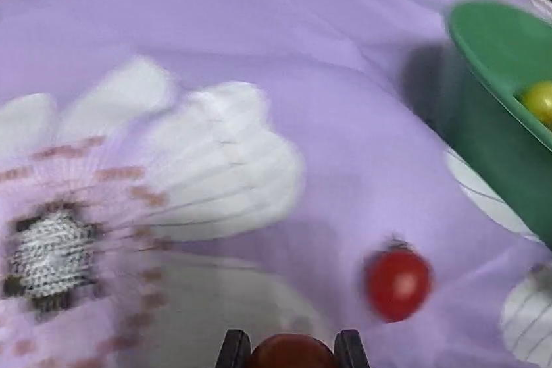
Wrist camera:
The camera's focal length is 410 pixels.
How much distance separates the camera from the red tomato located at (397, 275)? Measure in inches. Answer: 6.2 in
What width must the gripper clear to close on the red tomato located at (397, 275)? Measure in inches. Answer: 1.1 in
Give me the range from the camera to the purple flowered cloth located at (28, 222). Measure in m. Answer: 0.141 m
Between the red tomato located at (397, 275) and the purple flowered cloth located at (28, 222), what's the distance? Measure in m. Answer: 0.154 m
